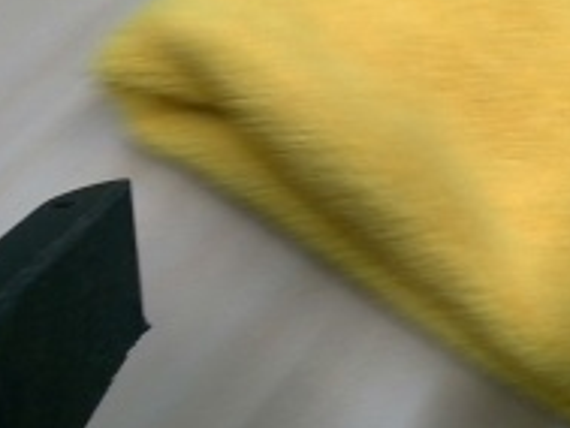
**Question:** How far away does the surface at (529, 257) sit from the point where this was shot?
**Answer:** About 13.9 centimeters.

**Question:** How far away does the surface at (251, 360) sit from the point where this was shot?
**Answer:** About 14.0 centimeters.

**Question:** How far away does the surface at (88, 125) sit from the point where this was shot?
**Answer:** About 16.6 centimeters.

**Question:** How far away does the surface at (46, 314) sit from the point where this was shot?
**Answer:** About 7.5 centimeters.

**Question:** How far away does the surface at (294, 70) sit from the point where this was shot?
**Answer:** About 15.5 centimeters.

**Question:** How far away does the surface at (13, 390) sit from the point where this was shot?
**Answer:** About 6.9 centimeters.

